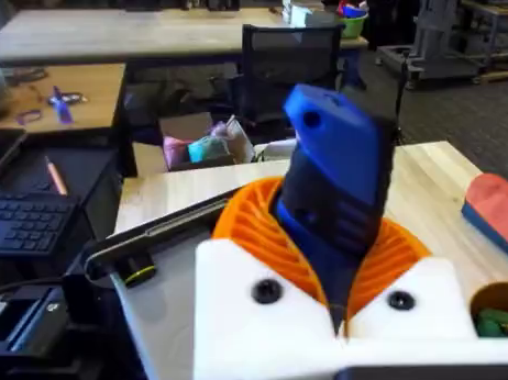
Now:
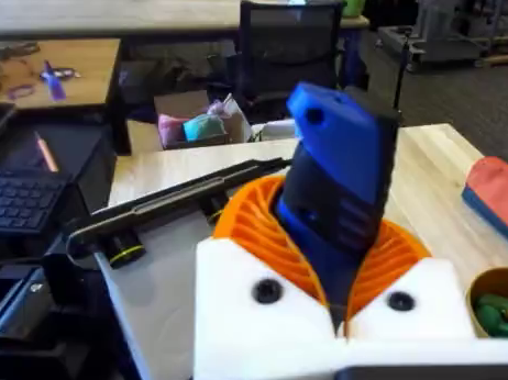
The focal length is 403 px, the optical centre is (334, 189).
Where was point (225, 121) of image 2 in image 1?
[229, 142]
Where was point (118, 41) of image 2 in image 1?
[123, 65]
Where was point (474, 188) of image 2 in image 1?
[473, 204]
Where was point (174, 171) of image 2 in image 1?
[180, 192]
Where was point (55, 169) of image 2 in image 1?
[64, 192]
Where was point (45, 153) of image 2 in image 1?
[55, 176]
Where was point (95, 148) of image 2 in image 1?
[102, 171]
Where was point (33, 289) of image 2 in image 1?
[50, 308]
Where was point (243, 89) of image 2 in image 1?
[246, 110]
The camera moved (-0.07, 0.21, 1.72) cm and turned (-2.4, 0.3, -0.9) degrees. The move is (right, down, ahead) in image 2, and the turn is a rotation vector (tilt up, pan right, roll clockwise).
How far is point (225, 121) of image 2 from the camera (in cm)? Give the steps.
Same point in image 1: (229, 142)
Lens distortion: small
Without the rotation = (229, 142) rotated by (2.4, -0.3, 0.9) degrees = (227, 123)
Disparity in x = 227 - 225 = 2 px, too small to triangulate
Depth by eye ≈ 106.2 cm
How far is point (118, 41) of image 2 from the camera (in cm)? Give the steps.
Same point in image 1: (123, 65)
Lens distortion: small
Without the rotation = (123, 65) rotated by (2.4, -0.3, 0.9) degrees = (119, 42)
Disparity in x = 119 - 118 = 1 px, too small to triangulate
Depth by eye ≈ 158.7 cm
